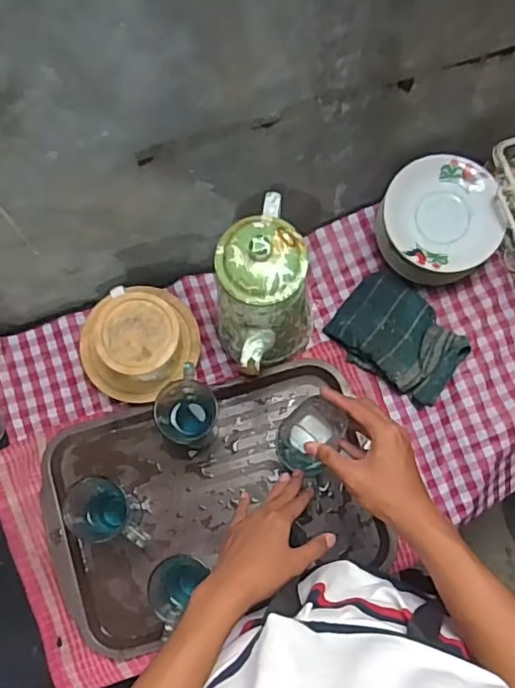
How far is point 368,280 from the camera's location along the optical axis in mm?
788

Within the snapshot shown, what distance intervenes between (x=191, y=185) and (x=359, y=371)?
317 millimetres

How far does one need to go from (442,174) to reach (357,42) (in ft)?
0.767

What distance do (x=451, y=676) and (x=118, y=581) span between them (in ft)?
1.550

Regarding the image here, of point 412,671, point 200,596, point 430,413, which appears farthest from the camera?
point 430,413

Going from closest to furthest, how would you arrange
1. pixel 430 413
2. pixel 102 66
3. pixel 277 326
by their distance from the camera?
pixel 102 66 < pixel 277 326 < pixel 430 413

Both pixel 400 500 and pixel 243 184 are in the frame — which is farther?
pixel 243 184

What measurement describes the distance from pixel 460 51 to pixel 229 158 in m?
0.253

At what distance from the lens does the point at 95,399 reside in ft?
2.494

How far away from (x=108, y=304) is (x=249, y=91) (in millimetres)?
283

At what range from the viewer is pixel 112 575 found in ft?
2.217

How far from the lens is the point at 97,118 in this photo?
1.785 ft

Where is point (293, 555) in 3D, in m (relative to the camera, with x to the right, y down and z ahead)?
(0.034, 0.202, 0.492)

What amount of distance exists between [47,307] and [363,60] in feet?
1.601

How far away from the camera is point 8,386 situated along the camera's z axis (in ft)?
2.541

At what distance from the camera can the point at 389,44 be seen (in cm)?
57.5

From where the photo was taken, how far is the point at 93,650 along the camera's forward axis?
64.0 cm

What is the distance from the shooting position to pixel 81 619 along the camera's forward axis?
0.650 m

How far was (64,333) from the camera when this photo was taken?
0.794 metres

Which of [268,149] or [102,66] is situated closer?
[102,66]

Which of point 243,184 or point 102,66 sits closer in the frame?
point 102,66

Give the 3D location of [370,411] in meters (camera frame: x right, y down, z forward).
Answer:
(0.108, 0.069, 0.519)

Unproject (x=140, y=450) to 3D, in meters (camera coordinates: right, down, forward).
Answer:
(-0.157, 0.150, 0.736)
